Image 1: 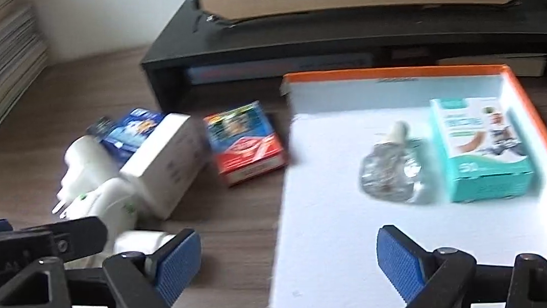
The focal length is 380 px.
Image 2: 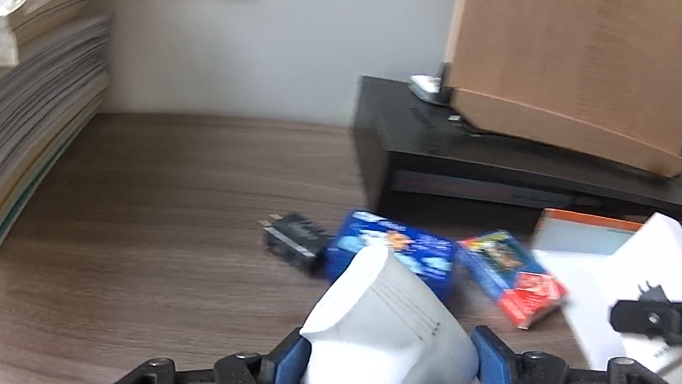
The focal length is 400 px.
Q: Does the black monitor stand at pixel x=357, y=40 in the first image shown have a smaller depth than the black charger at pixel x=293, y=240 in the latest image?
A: no
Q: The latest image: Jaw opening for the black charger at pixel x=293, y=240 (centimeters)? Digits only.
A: 3.7
